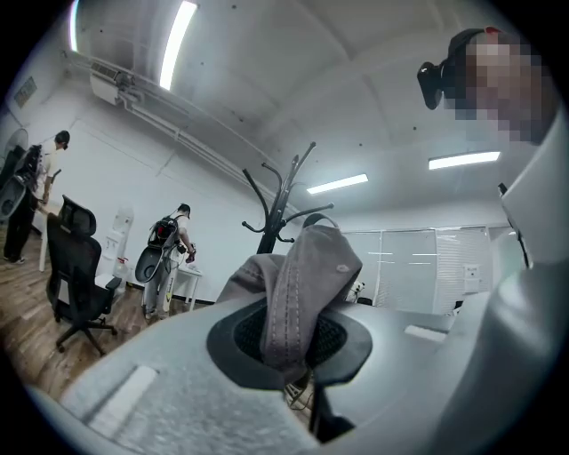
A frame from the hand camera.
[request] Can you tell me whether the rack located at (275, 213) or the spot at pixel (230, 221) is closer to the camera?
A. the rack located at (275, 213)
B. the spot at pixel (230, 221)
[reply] A
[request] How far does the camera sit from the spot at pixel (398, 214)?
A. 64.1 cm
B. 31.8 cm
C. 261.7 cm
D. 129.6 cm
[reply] C
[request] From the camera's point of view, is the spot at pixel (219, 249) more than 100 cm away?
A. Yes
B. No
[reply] A
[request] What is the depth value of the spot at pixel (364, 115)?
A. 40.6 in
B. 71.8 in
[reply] B
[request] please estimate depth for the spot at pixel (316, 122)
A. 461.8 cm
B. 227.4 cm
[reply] B
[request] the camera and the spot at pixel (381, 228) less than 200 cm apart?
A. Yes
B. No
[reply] B
